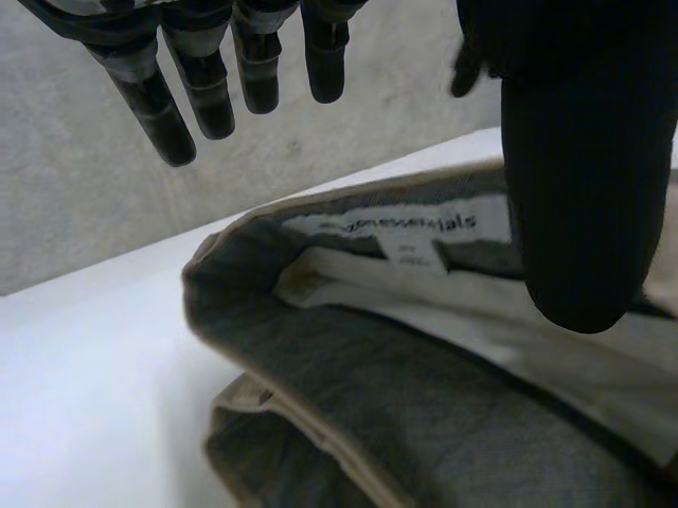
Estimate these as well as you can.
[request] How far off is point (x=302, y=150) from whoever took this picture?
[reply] 681 millimeters.
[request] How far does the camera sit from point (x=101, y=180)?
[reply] 549 millimeters.
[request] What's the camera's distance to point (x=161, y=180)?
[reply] 586 millimeters.
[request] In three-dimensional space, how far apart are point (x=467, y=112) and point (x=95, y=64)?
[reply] 654 millimeters.
